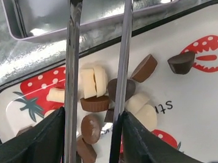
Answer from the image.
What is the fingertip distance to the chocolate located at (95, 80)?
144 millimeters.
